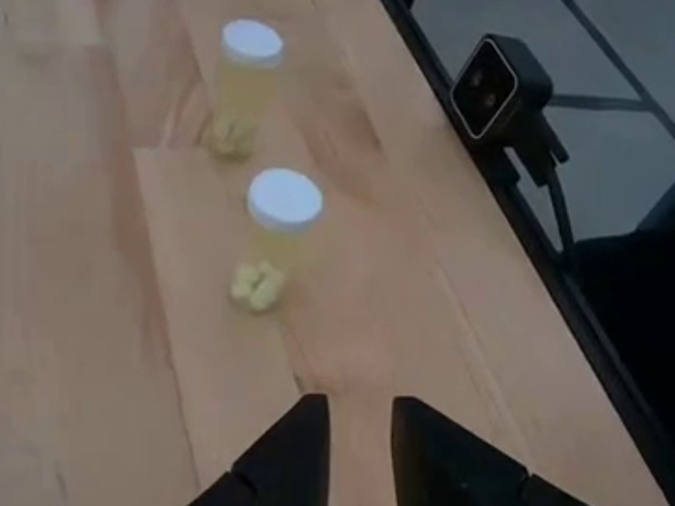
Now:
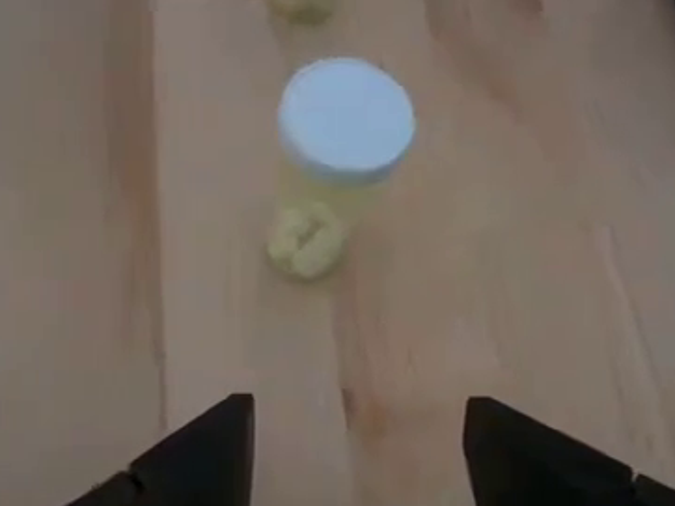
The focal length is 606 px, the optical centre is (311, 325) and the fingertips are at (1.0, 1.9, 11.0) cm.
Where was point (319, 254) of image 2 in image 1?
[268, 293]
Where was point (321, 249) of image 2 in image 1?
[269, 290]
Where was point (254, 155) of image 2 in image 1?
[212, 240]
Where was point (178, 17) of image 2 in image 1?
[150, 161]
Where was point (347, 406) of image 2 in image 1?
[300, 387]
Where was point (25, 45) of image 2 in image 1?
[54, 179]
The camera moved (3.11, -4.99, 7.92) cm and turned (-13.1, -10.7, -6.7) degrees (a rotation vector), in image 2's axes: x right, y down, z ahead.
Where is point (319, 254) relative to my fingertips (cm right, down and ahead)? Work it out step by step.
Same point in image 1: (268, 293)
Lens distortion: small
Corrected for the turn = (268, 293) rotated by (13.1, 10.7, 6.7) degrees = (395, 151)
Shift in y = 151 - 254 = -103 px
Pixels from centre = 151 - 325 = -174 px
Depth = (focal length * move down - pixels from centre * move ahead) / shift = (606 * (-4.99) - (-174) * 7.92) / (-103) = (-3023.94 - (-1378.08)) / (-103) = -1645.86 / (-103) = 16.0 cm
Right of the camera = (x - centre x) * depth / focal length = (319 - 311) * 16.0 / 606 = 0.2 cm
Down from the camera = (y - centre y) * depth / focal length = (254 - 325) * 16.0 / 606 = -1.9 cm
Offset = (right, down, depth) - fingertips = (0.2, -1.9, 16.0) - (1.0, 1.9, 11.0) = (-0.8, -3.8, 5.0) cm
Would the fingertips close on that exact spot? no
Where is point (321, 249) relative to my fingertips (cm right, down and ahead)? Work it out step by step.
Same point in image 1: (269, 290)
Lens distortion: small
Corrected for the turn = (269, 290) rotated by (13.1, 10.7, 6.7) degrees = (396, 148)
Shift in y = 148 - 249 = -101 px
Pixels from centre = 148 - 325 = -177 px
Depth = (focal length * move down - pixels from centre * move ahead) / shift = (606 * (-4.99) - (-177) * 7.92) / (-101) = (-3023.94 - (-1401.84)) / (-101) = -1622.1 / (-101) = 16.1 cm
Right of the camera = (x - centre x) * depth / focal length = (321 - 311) * 16.1 / 606 = 0.3 cm
Down from the camera = (y - centre y) * depth / focal length = (249 - 325) * 16.1 / 606 = -2.0 cm
Offset = (right, down, depth) - fingertips = (0.3, -2.0, 16.1) - (1.0, 1.9, 11.0) = (-0.7, -3.9, 5.1) cm
Would the fingertips close on that exact spot? no
